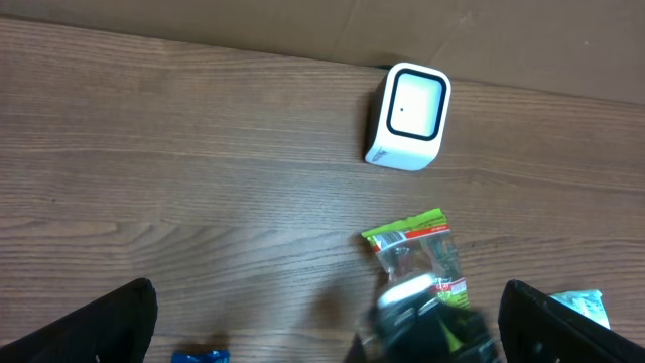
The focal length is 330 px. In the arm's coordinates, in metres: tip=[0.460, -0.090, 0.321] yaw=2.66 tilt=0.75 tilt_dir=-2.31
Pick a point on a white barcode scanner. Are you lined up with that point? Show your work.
White barcode scanner: at (408, 111)
Going straight down, the gripper lands at: (259, 278)
Error right in the image ≈ 0.170 m
Error up in the image ≈ 0.206 m
Image right, in the arm's axes = (cos(yaw), sin(yaw)) = (cos(2.66), sin(2.66)) = (-0.886, 0.463)
Image up, in the arm's axes = (-sin(yaw), cos(yaw)) = (-0.463, -0.886)
Move = error right · image right + error up · image up = 0.170 · (-0.886, 0.463) + 0.206 · (-0.463, -0.886) = (-0.246, -0.104) m
Target = tip + move = (0.460, -0.090) + (-0.246, -0.104) = (0.214, -0.194) m
Length of the move = √((-0.246)² + (-0.104)²) = 0.267 m
Lined up (within 0.02 m)? 0.267 ≥ 0.02, so no
